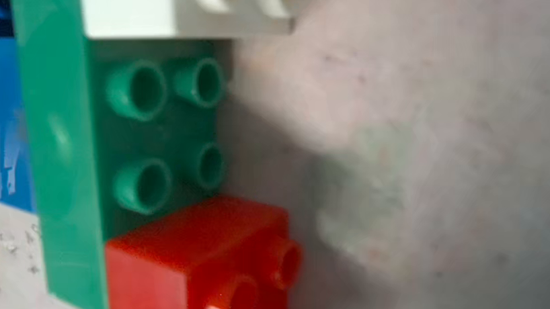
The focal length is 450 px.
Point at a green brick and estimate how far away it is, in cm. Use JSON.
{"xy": [119, 99], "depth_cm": 7.6}
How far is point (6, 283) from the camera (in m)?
0.168
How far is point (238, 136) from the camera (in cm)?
10.1
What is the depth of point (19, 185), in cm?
9.7
